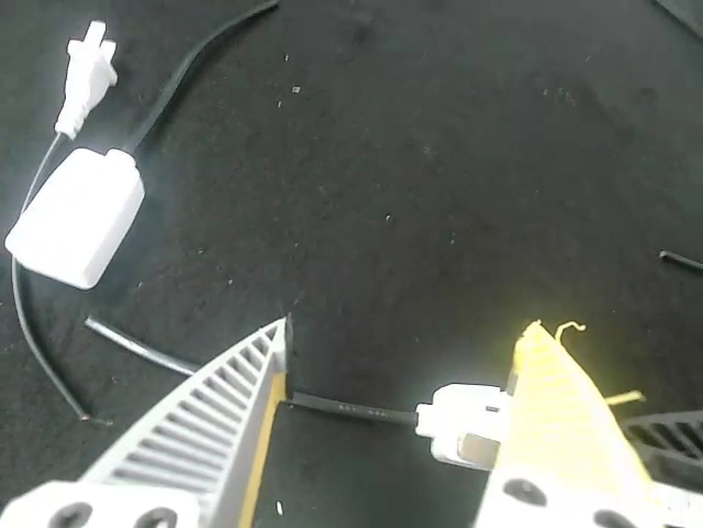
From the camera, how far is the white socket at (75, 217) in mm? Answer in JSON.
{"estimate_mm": 182}
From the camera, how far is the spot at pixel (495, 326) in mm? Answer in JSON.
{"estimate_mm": 216}
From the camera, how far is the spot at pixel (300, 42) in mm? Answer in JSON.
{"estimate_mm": 258}
